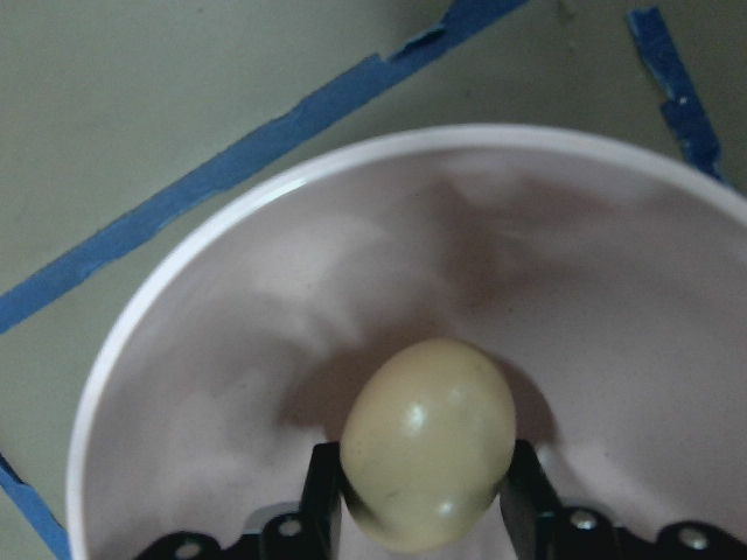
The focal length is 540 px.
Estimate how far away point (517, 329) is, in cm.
15.5
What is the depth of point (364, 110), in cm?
15.0
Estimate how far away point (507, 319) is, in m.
0.154
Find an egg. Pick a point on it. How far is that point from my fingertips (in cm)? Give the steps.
Where the fingertips would meet: pixel (418, 475), depth: about 16.0 cm
Egg: pixel (428, 434), depth: about 13.7 cm
Ahead = object depth - fingertip depth = 13.7 - 16.0 = -2.3 cm
Right of the fingertips: about 0.1 cm
Down from the fingertips: about -1.9 cm
Total distance = sqrt(ahead^2 + right^2 + down^2) = sqrt((-2.3)^2 + 0.1^2 + (-1.9)^2) = 3.0 cm
